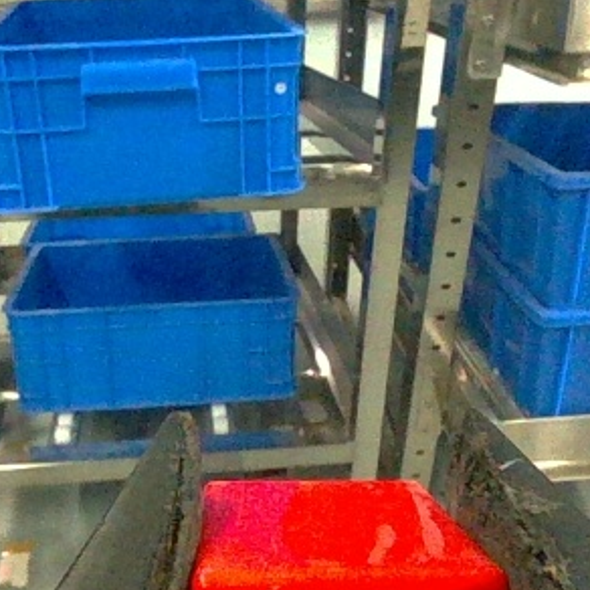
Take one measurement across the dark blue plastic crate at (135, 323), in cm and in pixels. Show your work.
Real size: about 39.9 cm
Opposite edges: (11, 330), (294, 316)
Size in the image = sqrt((294 - 11)^2 + (330 - 316)^2) = 283 px
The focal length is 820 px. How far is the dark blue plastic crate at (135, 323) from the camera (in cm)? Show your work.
Distance = focal length * real size / size in the image = 820 * 39.9 / 283 = 115.6 cm
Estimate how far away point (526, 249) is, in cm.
101.7
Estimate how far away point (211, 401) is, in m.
1.219
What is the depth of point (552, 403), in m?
1.034
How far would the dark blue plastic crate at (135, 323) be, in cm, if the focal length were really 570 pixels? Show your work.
Distance = focal length * real size / size in the image = 570 * 39.9 / 283 = 80.4 cm
